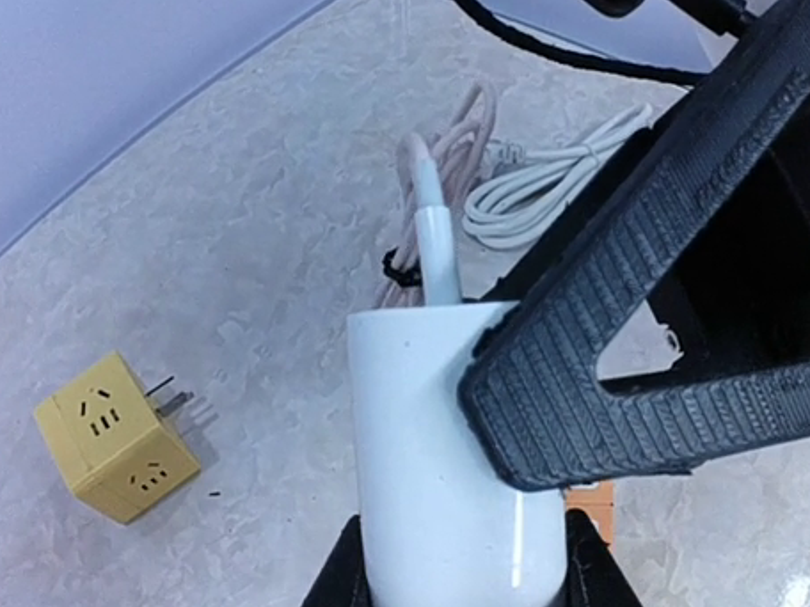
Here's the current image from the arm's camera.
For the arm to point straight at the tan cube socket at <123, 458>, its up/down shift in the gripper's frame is 12 cm down.
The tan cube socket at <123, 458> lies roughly 23 cm from the fingertips.
